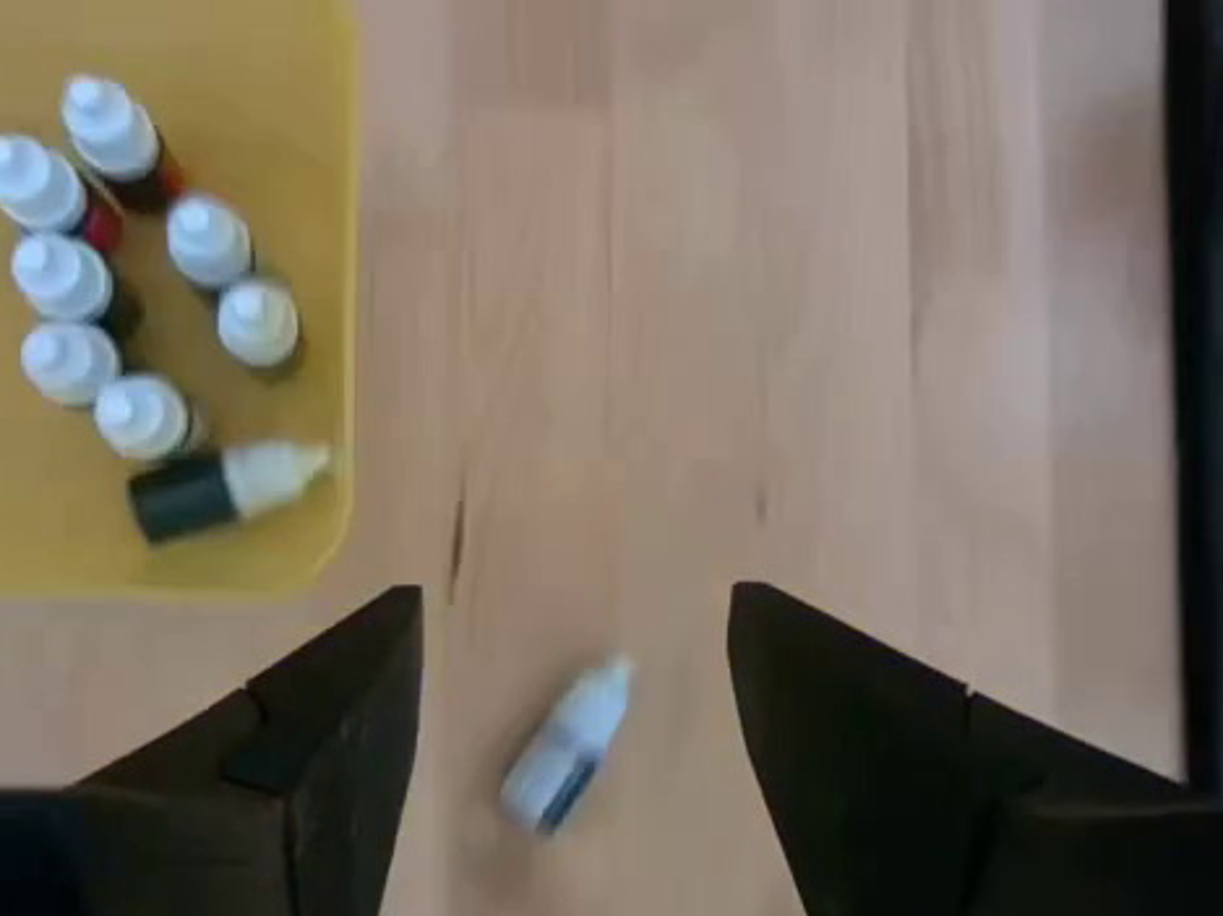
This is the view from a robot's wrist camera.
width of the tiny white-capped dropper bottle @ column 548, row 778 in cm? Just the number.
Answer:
1.7
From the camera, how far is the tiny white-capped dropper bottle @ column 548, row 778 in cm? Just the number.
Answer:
21.6
